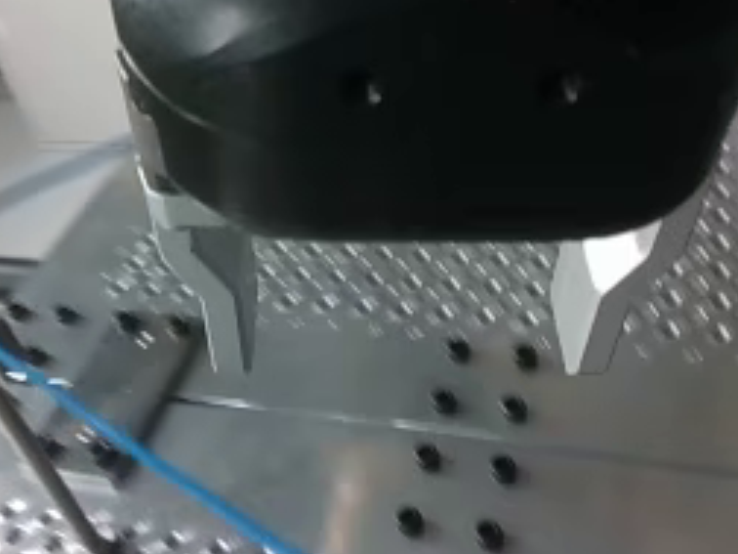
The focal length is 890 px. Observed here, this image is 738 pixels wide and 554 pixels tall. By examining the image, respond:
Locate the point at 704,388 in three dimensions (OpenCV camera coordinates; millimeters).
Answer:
(136, 45, 366)

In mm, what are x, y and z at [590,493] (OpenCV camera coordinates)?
(83, 82, 338)

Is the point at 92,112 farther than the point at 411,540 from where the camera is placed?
Yes

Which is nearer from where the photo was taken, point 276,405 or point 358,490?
point 358,490

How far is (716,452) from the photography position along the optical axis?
1.124 feet

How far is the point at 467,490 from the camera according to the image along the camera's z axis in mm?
347

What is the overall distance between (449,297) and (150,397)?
149mm

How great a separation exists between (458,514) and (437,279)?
13.6 centimetres

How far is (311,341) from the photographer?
42.4 centimetres

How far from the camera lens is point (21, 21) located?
180.6 centimetres

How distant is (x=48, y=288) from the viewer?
1.606 ft

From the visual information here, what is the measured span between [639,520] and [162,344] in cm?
23.3

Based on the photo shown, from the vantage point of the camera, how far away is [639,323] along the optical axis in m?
0.399

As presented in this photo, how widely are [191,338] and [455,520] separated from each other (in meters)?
0.166

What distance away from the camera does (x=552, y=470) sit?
348mm

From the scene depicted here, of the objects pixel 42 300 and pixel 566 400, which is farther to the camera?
pixel 42 300

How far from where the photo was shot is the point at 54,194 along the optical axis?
6.194 ft

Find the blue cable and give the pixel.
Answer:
(153, 455)
